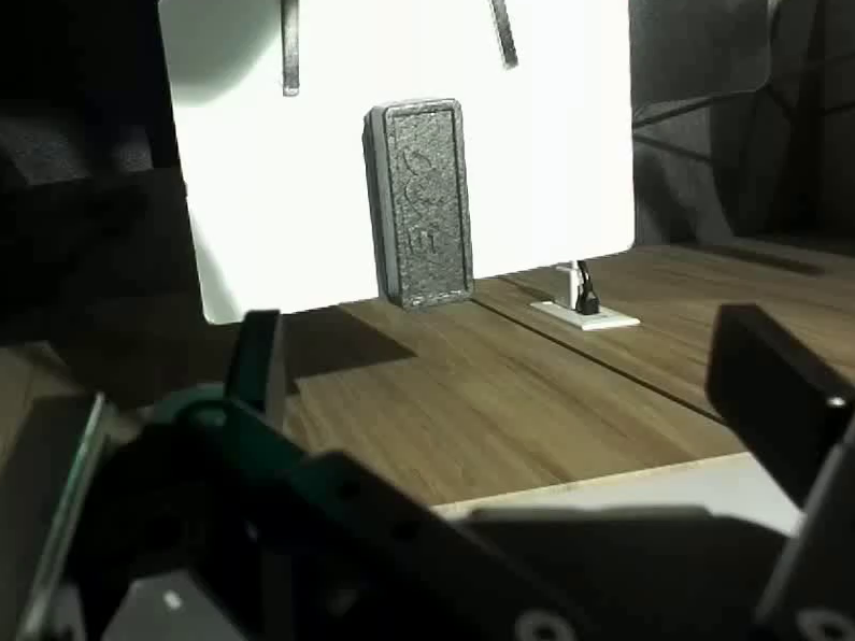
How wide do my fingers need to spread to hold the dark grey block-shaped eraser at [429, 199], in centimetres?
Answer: 6.1 centimetres
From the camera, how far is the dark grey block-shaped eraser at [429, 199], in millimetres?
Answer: 487 millimetres
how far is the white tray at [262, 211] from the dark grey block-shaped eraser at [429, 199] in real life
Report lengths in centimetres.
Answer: 10.3 centimetres
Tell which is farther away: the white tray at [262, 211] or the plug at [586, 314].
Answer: the plug
